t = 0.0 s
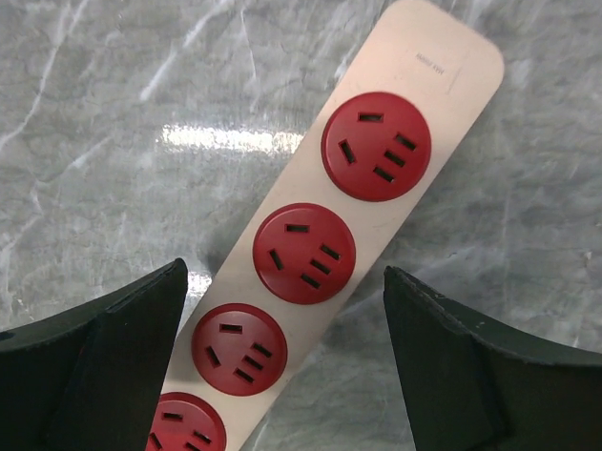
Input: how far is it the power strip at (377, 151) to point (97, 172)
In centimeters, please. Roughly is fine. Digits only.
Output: 12
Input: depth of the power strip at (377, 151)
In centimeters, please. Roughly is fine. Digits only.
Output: 12
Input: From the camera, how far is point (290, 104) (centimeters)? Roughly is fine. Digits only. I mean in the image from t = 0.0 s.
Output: 16
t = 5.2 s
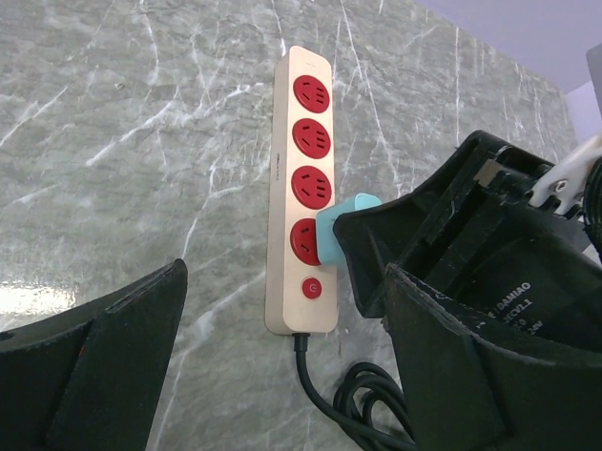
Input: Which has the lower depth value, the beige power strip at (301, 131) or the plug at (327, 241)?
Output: plug
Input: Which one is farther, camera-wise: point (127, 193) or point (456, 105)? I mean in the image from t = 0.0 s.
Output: point (127, 193)
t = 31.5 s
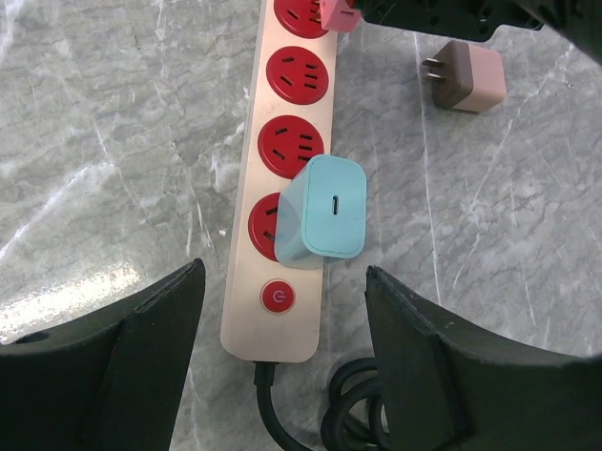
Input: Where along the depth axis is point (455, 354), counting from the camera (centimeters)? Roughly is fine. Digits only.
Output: 7
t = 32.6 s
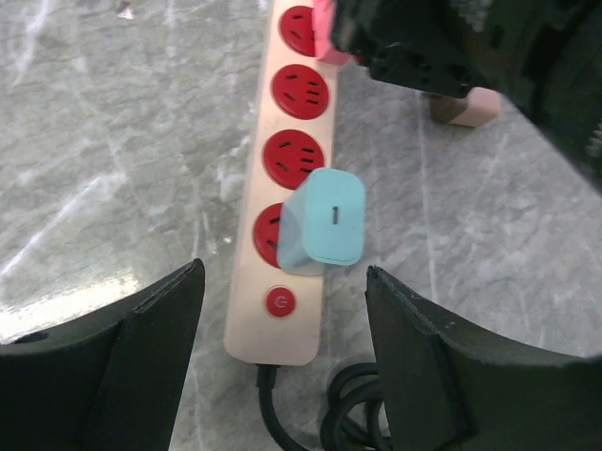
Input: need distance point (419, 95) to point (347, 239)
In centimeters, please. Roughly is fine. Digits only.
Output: 18
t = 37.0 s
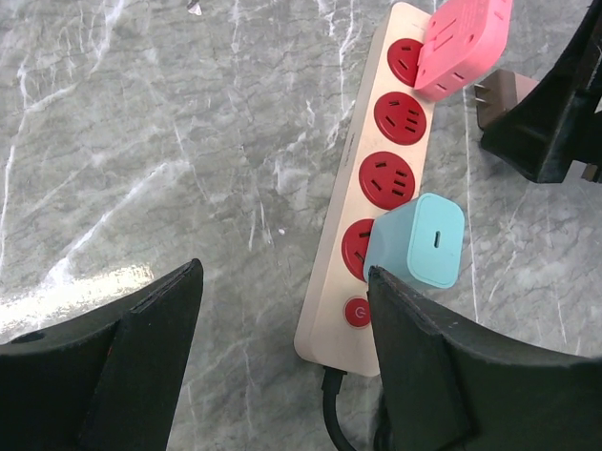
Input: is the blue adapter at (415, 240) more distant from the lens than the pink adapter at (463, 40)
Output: no
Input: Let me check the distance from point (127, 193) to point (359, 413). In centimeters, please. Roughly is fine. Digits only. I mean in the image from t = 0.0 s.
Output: 15
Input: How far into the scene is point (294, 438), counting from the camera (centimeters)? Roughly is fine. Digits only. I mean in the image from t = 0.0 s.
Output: 18
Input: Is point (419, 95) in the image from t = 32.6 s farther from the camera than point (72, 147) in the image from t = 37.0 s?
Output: yes
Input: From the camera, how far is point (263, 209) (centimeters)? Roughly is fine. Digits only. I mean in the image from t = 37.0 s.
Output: 23
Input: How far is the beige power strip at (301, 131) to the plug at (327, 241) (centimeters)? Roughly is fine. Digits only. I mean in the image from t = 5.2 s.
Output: 10
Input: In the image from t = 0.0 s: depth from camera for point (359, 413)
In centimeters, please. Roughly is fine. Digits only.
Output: 17
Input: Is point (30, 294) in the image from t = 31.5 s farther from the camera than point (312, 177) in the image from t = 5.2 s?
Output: no
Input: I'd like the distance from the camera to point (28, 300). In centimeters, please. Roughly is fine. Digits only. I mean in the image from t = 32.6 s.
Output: 18
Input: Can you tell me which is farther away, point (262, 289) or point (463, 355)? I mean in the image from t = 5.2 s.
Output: point (262, 289)
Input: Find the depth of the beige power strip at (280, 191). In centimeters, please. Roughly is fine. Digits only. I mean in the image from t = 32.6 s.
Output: 21
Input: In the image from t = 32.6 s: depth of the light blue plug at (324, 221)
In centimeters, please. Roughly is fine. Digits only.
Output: 16
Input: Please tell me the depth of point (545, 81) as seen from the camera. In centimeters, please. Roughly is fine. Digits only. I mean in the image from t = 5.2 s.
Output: 70
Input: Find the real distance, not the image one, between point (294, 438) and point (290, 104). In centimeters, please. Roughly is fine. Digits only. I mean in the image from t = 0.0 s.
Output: 15
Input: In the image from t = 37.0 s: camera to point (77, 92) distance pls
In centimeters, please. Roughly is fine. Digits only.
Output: 21
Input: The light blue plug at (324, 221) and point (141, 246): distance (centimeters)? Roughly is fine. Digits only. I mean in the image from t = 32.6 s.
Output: 11
